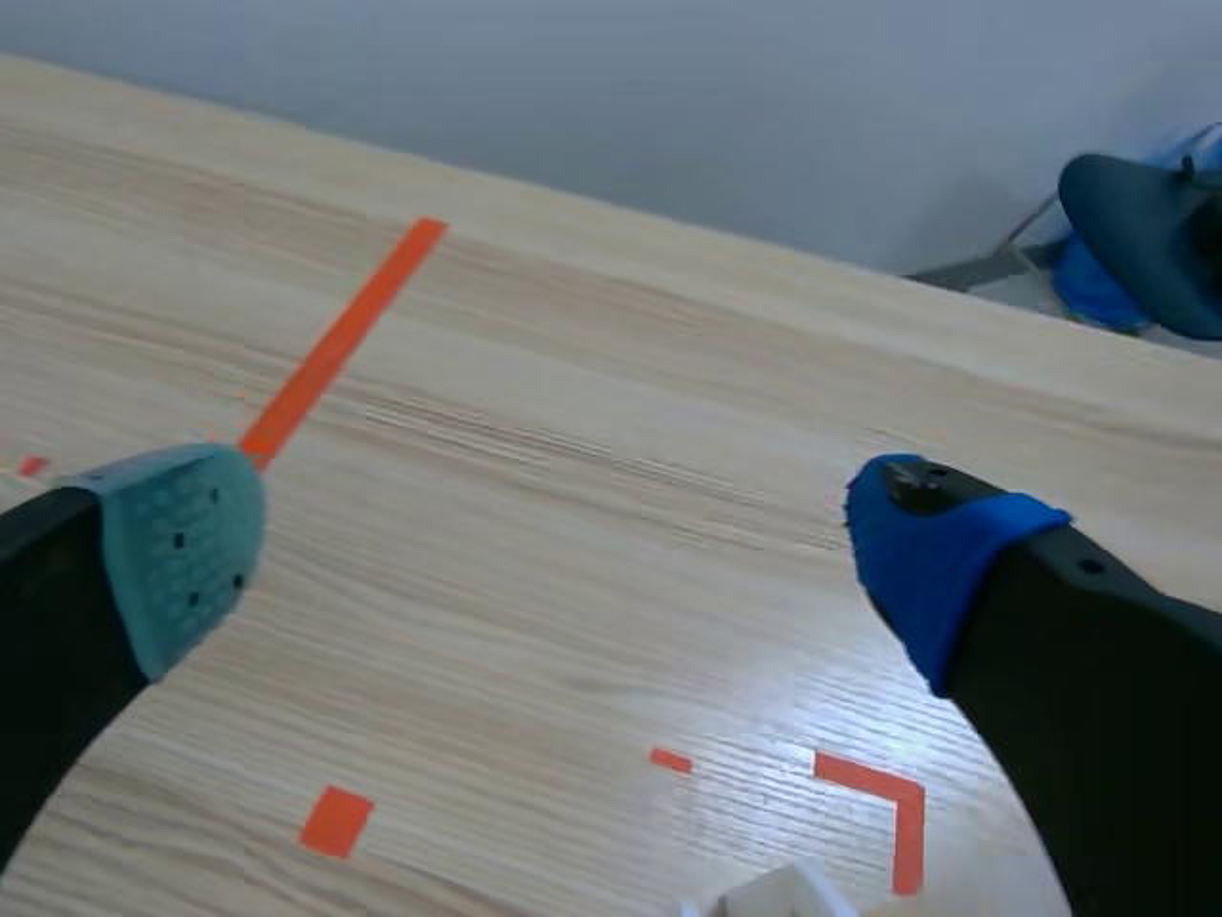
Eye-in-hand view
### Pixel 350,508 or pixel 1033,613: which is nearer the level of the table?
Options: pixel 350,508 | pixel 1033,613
pixel 350,508

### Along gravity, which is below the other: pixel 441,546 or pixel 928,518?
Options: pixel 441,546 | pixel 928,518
pixel 441,546

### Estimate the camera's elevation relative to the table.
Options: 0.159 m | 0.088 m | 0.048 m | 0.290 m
0.290 m

